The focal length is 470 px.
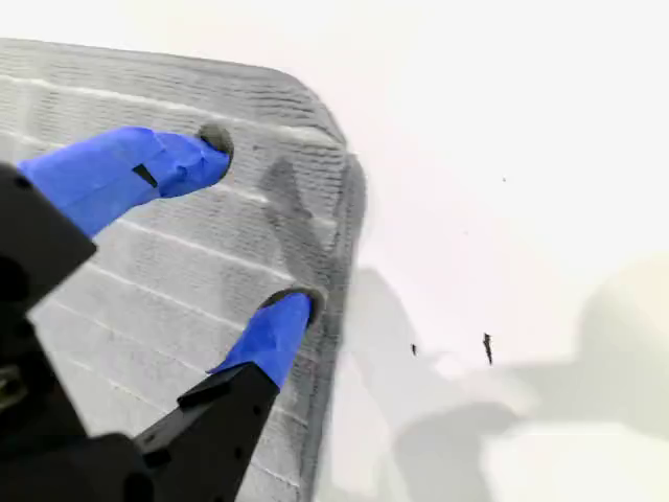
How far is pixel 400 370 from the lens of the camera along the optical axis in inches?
5.71

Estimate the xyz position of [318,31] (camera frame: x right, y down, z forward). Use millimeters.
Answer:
(-6, -64, 140)

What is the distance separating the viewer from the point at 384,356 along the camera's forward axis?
147 millimetres

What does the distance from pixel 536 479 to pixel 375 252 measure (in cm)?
7.7

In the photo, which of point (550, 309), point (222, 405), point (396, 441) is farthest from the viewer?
point (396, 441)

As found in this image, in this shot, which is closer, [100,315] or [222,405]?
[222,405]

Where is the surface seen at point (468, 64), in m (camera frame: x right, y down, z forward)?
(0.033, -0.047, 0.121)

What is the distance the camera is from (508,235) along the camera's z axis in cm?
12.4

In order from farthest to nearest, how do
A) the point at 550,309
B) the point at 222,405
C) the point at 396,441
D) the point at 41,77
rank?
the point at 41,77
the point at 396,441
the point at 550,309
the point at 222,405

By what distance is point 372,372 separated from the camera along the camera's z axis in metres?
0.15

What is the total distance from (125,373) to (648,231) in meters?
0.20

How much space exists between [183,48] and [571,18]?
0.12 metres

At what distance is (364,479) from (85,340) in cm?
14.2

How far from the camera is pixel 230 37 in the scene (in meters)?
0.15

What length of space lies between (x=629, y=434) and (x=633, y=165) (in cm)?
6.6

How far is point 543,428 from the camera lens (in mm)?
128

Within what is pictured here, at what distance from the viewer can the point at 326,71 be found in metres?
0.14

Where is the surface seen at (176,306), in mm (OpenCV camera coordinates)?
(-64, 22, 186)

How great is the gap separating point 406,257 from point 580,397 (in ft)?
0.19

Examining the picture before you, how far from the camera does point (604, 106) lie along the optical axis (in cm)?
10.9

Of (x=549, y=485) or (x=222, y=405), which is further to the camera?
(x=549, y=485)

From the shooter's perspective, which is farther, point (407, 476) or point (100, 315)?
point (100, 315)

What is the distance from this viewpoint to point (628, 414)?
0.12 metres
